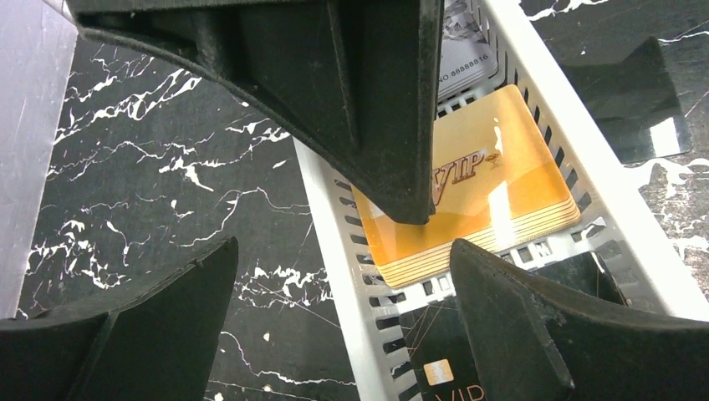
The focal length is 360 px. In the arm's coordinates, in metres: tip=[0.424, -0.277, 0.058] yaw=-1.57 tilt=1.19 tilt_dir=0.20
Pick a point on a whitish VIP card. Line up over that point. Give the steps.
Whitish VIP card: at (468, 60)
Going straight down, the gripper lands at: (342, 246)
Error right in the image ~ 0.054 m
Error up in the image ~ 0.095 m
Image right, in the arm's axes = (cos(yaw), sin(yaw)) = (cos(-1.57), sin(-1.57)) = (0.001, -1.000)
Image up, in the arm's axes = (-sin(yaw), cos(yaw)) = (1.000, 0.001)
Move = error right * image right + error up * image up = 0.054 * (0.001, -1.000) + 0.095 * (1.000, 0.001) = (0.095, -0.054) m
Goal = tip + move = (0.424, -0.277) + (0.095, -0.054) = (0.519, -0.331) m
Distance to move = sqrt(0.095**2 + (-0.054)**2) = 0.109 m
Lined up to begin with (within 0.02 m)? 0.109 >= 0.02, so no
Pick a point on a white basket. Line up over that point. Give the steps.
White basket: at (619, 231)
Going straight down, the gripper lands at: (342, 246)
Error right in the image ~ 0.096 m
Error up in the image ~ -0.001 m
Image right, in the arm's axes = (cos(yaw), sin(yaw)) = (cos(-1.57), sin(-1.57)) = (0.001, -1.000)
Image up, in the arm's axes = (-sin(yaw), cos(yaw)) = (1.000, 0.001)
Move = error right * image right + error up * image up = 0.096 * (0.001, -1.000) + (-0.001) * (1.000, 0.001) = (-0.001, -0.096) m
Goal = tip + move = (0.424, -0.277) + (-0.001, -0.096) = (0.423, -0.373) m
Distance to move = sqrt((-0.001)**2 + (-0.096)**2) = 0.096 m
Lined up to begin with (within 0.02 m)? 0.096 >= 0.02, so no
